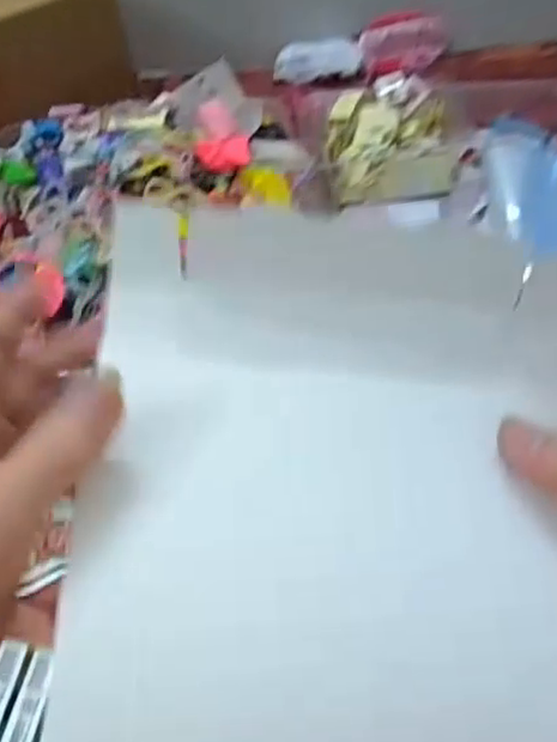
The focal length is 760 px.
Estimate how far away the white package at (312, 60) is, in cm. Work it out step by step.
Opposite edges: (273, 66), (362, 55)
Actual size ≈ 14.9 cm
Size in the image = √((362 - 273)² + (66 - 55)²) = 90 px
Distance from the camera = focal length × actual size / size in the image = 760 × 14.9 / 90 = 125.8 cm
